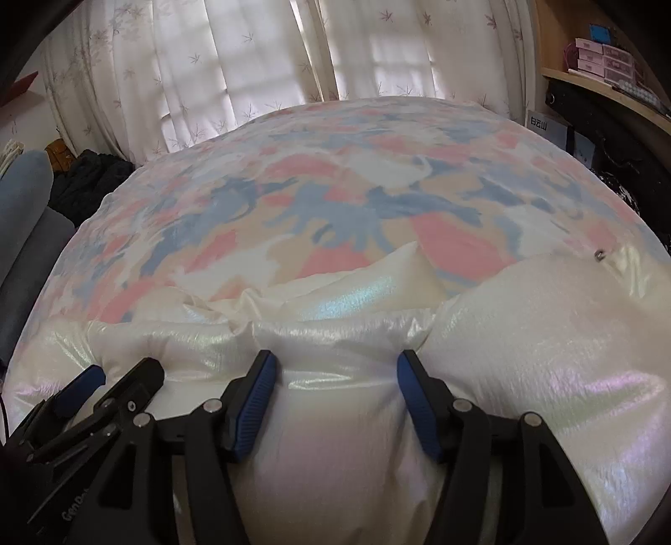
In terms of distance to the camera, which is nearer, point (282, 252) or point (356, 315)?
point (356, 315)

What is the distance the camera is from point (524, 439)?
0.167ft

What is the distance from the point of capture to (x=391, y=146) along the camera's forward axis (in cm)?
39.0

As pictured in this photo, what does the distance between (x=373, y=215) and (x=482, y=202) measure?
0.136m

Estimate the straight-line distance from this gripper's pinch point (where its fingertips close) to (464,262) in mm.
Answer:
152

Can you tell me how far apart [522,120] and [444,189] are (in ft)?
2.956

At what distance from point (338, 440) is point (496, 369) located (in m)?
0.075

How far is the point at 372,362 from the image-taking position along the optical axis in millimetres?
120

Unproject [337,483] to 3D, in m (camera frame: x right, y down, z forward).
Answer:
(0.000, 0.078, 0.082)

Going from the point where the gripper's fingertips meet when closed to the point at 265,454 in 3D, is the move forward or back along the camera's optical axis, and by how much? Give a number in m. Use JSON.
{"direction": "back", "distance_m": 0.044}

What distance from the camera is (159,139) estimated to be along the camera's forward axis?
0.887 meters

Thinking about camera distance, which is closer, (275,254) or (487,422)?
(487,422)

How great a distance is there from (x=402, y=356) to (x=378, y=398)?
24 mm

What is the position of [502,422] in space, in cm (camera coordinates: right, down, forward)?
(5.6, 4.5, 6.5)

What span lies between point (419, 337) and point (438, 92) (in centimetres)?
117.3

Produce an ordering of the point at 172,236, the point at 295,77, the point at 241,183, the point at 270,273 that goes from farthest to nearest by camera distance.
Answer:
the point at 295,77, the point at 241,183, the point at 172,236, the point at 270,273

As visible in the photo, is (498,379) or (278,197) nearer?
(498,379)

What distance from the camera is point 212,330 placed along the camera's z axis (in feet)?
0.424

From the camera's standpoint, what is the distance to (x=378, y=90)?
0.828 metres

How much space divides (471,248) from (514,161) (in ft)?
0.890

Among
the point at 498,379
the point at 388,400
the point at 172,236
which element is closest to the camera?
the point at 498,379

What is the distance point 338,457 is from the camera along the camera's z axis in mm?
90

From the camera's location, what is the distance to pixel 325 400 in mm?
111

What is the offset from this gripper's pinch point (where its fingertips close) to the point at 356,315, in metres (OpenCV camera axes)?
(0.009, -0.023, 0.001)

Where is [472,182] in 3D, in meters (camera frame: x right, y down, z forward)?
(0.183, -0.143, 0.291)

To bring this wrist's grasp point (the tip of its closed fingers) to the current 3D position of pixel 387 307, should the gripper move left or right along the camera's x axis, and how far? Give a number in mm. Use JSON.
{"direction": "right", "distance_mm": 25}

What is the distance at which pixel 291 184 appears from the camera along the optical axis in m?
0.350
